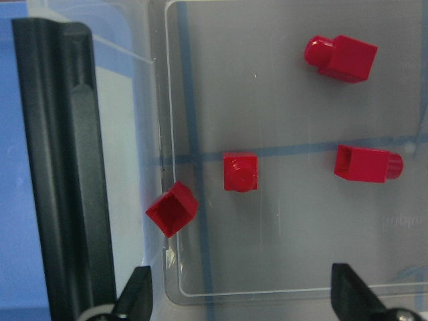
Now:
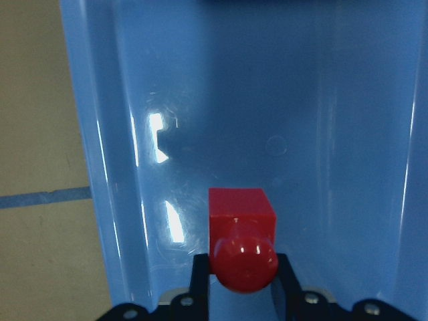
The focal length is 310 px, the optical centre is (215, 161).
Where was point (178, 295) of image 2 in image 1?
on the gripper
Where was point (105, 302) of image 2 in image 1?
out of view
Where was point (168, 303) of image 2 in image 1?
on the gripper
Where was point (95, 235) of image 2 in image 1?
out of view
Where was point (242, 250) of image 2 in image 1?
moved
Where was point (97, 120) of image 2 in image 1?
out of view
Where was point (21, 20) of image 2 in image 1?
out of view
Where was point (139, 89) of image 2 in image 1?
out of view
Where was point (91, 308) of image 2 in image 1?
out of view
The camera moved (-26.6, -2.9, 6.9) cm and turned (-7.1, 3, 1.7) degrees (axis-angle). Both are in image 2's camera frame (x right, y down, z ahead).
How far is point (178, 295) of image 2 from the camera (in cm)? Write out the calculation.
Same point in image 1: it moves with the camera, so can't triangulate
Depth ~ 11.5 cm
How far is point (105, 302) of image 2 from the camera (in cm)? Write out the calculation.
Same point in image 1: out of view, so can't triangulate
Depth ~ 25.6 cm
